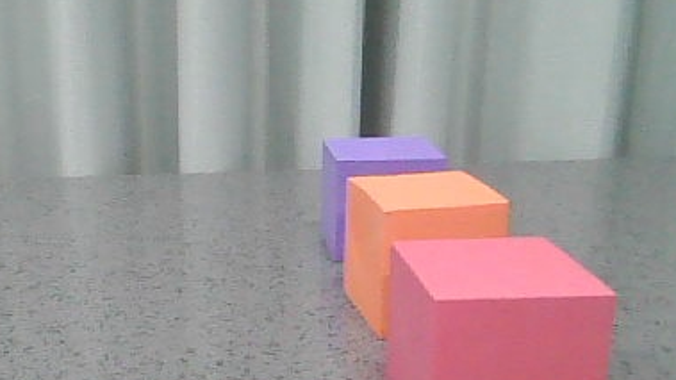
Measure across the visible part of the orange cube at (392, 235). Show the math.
Real size ~ 7.7 cm
Endpoints: (345, 275), (467, 174)
Size in the image = sqrt((467 - 345)**2 + (275 - 174)**2) = 158 px
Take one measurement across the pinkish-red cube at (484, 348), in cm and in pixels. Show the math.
Real size ~ 7.9 cm
Endpoints: (389, 348), (609, 348)
Size in the image = 609 - 389 = 220 px
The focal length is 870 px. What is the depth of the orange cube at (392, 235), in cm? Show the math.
Distance from the camera = focal length * real size / size in the image = 870 * 7.7 / 158 = 42.4 cm
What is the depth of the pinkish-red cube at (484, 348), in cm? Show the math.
Distance from the camera = focal length * real size / size in the image = 870 * 7.9 / 220 = 31.2 cm
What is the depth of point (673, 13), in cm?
72.1
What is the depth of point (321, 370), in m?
0.37
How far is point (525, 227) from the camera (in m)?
0.55
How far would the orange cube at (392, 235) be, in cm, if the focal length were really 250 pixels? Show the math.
Distance from the camera = focal length * real size / size in the image = 250 * 7.7 / 158 = 12.2 cm
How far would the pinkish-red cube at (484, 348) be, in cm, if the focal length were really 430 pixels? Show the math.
Distance from the camera = focal length * real size / size in the image = 430 * 7.9 / 220 = 15.4 cm
